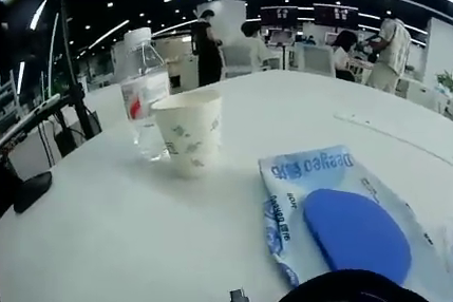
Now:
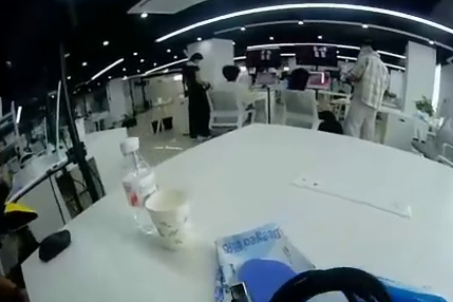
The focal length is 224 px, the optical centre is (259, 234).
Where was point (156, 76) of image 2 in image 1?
[164, 38]
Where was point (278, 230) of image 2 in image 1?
[348, 156]
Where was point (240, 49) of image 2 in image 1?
[253, 11]
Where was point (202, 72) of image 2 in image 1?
[213, 29]
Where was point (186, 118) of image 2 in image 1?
[195, 75]
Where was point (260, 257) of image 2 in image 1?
[331, 187]
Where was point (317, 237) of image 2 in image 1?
[390, 174]
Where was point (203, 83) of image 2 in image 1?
[214, 40]
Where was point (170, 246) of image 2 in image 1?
[188, 173]
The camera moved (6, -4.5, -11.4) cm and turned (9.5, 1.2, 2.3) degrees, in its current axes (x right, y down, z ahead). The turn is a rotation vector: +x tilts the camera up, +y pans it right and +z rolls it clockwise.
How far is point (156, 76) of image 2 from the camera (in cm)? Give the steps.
Same point in image 1: (164, 38)
Lens distortion: too large to triangulate
Depth by eye ≈ 412.1 cm
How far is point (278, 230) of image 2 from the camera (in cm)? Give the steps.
Same point in image 1: (348, 156)
Lens distortion: too large to triangulate
Depth by eye ≈ 34.6 cm
